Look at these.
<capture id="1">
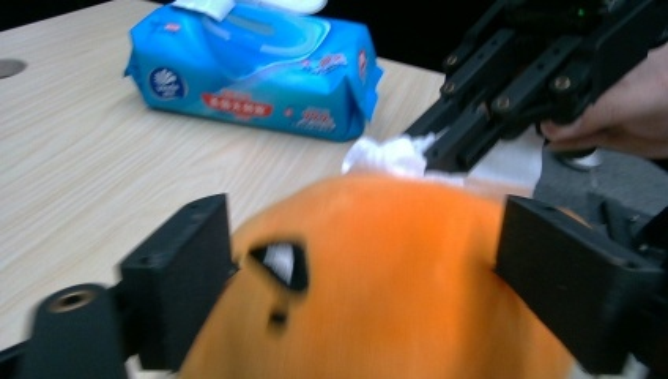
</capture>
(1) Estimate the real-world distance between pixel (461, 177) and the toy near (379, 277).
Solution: The distance is about 8 centimeters.
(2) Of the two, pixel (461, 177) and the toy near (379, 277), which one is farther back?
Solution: Farther: pixel (461, 177)
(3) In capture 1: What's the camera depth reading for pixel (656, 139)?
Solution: Roughly 19 centimeters.
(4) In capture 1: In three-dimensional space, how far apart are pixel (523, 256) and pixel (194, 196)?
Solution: 22 centimeters or so.
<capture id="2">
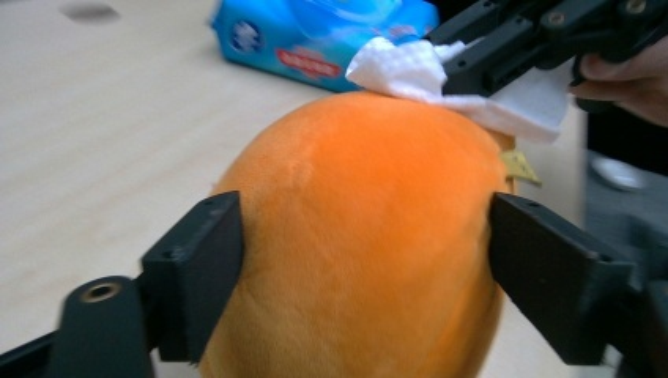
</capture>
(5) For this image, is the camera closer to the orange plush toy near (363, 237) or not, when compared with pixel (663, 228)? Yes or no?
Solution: yes
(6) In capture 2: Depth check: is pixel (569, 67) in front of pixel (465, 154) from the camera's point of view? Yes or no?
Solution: no
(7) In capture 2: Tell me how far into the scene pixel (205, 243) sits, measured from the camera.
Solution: 7 centimeters.
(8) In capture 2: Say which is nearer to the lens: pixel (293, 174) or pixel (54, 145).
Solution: Pixel (293, 174) is closer to the camera.
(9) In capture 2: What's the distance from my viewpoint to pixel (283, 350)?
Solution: Looks like 8 centimeters.
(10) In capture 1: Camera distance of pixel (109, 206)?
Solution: Roughly 23 centimeters from the viewpoint.
